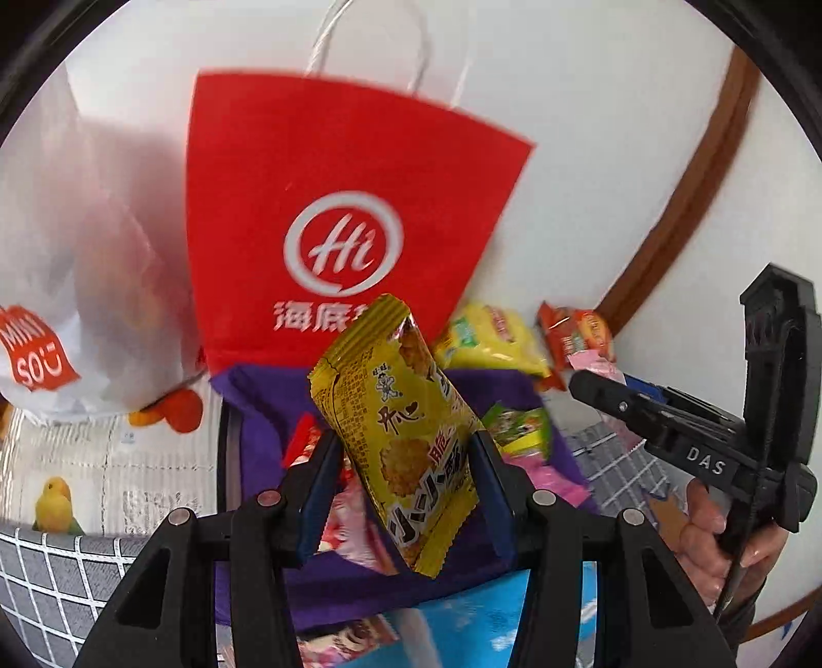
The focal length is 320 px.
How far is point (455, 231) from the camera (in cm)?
22.3
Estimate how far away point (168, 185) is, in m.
0.195
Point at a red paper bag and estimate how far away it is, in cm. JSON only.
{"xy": [329, 196], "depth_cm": 17.9}
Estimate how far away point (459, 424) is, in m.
0.104
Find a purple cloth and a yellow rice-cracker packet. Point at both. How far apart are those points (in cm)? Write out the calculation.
Purple cloth: pixel (332, 590), depth ~ 17.5 cm
Yellow rice-cracker packet: pixel (404, 425), depth ~ 9.2 cm
Difference across the image ~ 15.3 cm
Depth difference = 17.5 - 9.2 = 8.3 cm
Straight-line distance = sqrt(difference across the image**2 + depth difference**2) = sqrt(15.3**2 + 8.3**2) = 17.4 cm
